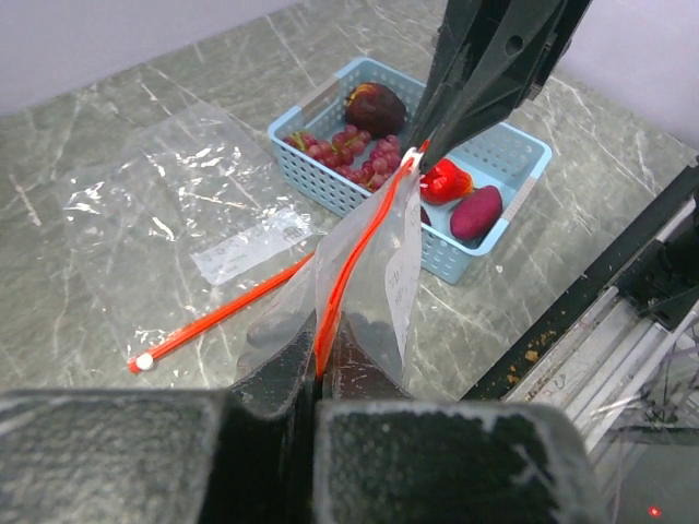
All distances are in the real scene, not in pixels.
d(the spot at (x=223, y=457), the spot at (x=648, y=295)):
59.5cm.
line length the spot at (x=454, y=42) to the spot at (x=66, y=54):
63.5cm.
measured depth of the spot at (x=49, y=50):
60.0cm.
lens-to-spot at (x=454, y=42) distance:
23.2cm.
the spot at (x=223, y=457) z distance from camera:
3.9cm.
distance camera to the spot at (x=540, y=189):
60.1cm.
